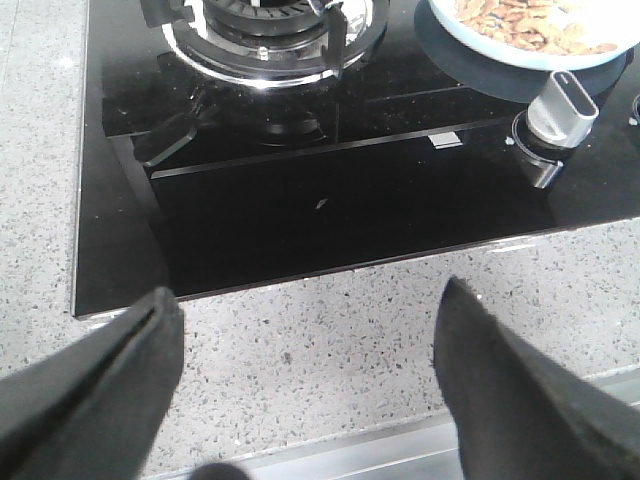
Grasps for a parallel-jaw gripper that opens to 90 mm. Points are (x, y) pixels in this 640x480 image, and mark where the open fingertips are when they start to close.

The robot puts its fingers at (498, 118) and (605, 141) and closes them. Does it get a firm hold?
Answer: Yes

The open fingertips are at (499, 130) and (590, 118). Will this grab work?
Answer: Yes

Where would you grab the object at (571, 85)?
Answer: [[495, 98], [617, 153]]

